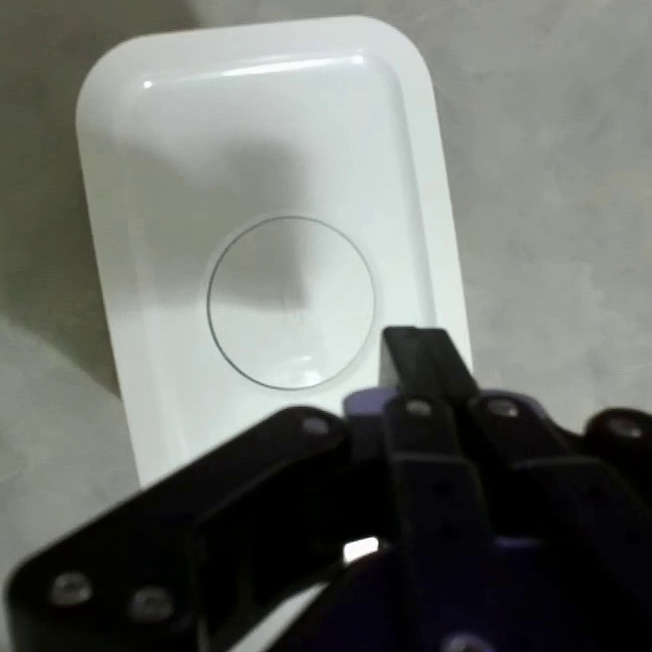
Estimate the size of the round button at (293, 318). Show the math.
Physical size ≈ 5.0 cm
Endpoints: (277, 218), (305, 389)
Size in the image = √((305 − 277)² + (389 − 218)²) = 173 px
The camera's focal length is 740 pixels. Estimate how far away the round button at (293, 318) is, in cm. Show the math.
Distance = focal length × physical size ÷ size in the image = 740 × 5.0 ÷ 173 = 21.4 cm
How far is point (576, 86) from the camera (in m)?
0.409
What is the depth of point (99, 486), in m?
0.363
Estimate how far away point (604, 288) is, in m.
0.422
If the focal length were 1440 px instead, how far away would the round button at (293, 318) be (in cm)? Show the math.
Distance = focal length × physical size ÷ size in the image = 1440 × 5.0 ÷ 173 = 41.6 cm
